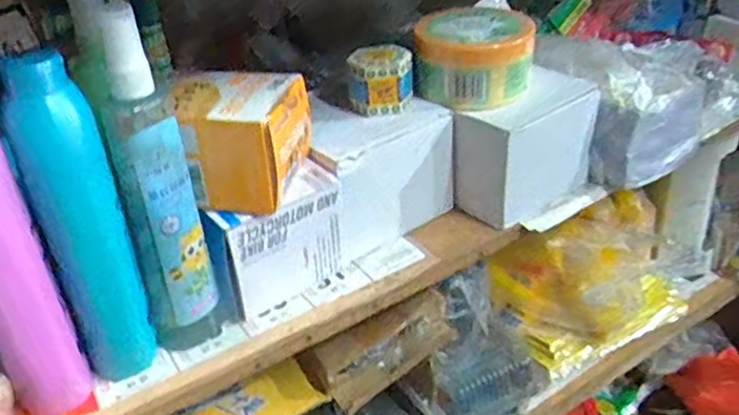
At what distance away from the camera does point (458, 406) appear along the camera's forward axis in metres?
0.67

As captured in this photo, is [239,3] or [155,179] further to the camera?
[239,3]

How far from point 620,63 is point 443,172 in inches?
7.23

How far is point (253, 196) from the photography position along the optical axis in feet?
1.29

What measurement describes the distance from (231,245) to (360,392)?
179 millimetres

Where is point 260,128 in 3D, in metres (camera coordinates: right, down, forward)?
(-0.064, -0.046, 0.362)

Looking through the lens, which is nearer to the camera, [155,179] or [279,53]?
[155,179]

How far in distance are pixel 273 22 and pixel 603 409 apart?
78.1 cm

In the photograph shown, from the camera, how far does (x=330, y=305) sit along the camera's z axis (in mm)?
448

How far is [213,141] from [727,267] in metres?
0.80

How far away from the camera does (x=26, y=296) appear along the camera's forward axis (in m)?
0.32

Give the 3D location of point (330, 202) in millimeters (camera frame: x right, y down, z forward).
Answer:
(-27, -4, 441)

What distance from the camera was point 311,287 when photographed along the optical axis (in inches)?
18.24

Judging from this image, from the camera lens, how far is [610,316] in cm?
72.1

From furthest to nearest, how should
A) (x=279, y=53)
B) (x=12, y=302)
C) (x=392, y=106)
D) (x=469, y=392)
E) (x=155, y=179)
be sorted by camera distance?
1. (x=469, y=392)
2. (x=279, y=53)
3. (x=392, y=106)
4. (x=155, y=179)
5. (x=12, y=302)

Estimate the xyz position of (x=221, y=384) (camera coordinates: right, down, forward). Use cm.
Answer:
(-9.5, 11.3, 40.4)

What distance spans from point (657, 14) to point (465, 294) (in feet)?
1.63

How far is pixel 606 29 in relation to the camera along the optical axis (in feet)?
2.45

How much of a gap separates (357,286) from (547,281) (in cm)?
37.0

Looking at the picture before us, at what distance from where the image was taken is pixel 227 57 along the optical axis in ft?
1.84

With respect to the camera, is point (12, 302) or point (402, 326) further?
point (402, 326)

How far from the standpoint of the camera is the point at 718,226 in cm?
89.3

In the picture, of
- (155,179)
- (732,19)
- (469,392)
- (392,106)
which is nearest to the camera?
(155,179)
